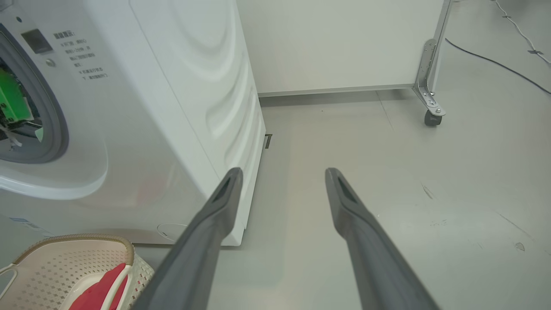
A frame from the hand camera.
nearer the camera, the spot at pixel (369, 159) or the spot at pixel (301, 120): the spot at pixel (369, 159)
the spot at pixel (169, 202) depth (from camera): 353mm
the spot at pixel (342, 79)/the spot at pixel (250, 165) farther from lens: the spot at pixel (342, 79)
closer: the spot at pixel (350, 74) or the spot at pixel (319, 265): the spot at pixel (319, 265)
